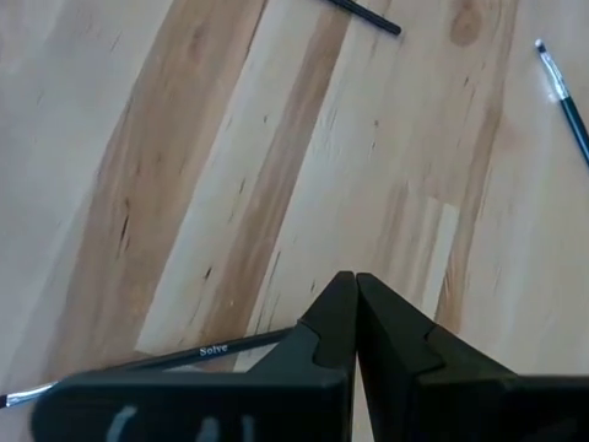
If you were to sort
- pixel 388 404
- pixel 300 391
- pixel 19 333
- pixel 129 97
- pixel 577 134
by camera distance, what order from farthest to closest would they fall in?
1. pixel 577 134
2. pixel 129 97
3. pixel 19 333
4. pixel 388 404
5. pixel 300 391

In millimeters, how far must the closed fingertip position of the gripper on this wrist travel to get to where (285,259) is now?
85

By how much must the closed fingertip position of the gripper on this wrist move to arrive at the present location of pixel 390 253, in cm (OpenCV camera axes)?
(3.0, -0.4, 8.8)

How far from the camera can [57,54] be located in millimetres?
193

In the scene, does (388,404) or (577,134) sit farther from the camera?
(577,134)

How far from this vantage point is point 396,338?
0.224 feet

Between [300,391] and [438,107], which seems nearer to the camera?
[300,391]

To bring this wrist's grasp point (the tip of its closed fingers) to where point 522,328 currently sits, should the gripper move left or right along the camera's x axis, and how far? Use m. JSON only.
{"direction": "right", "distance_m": 0.101}

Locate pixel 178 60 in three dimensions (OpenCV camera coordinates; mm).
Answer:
(-56, -79, 200)

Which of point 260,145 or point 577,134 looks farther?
point 577,134

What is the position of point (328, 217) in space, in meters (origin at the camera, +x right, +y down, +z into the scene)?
(0.017, -0.001, 0.196)

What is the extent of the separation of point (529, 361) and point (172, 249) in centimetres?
18.7

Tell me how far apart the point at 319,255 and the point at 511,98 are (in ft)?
0.48

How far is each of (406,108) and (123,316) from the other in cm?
17.2

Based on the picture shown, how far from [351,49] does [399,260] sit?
0.379 ft

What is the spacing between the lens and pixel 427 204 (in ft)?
0.67

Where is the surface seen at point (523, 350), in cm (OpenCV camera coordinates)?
(11.9, 6.7, 19.6)

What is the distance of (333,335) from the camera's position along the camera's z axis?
68 mm

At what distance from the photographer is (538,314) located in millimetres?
200

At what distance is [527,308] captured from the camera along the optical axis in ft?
0.66

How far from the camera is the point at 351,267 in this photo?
193mm

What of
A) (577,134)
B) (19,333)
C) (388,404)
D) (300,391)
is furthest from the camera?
(577,134)

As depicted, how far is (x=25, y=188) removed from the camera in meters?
0.18

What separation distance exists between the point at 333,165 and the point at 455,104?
0.08 metres

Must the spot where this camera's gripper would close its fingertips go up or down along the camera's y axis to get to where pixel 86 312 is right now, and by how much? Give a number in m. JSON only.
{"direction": "down", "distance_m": 0.019}

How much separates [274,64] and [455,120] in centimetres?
10.3

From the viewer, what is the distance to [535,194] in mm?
212
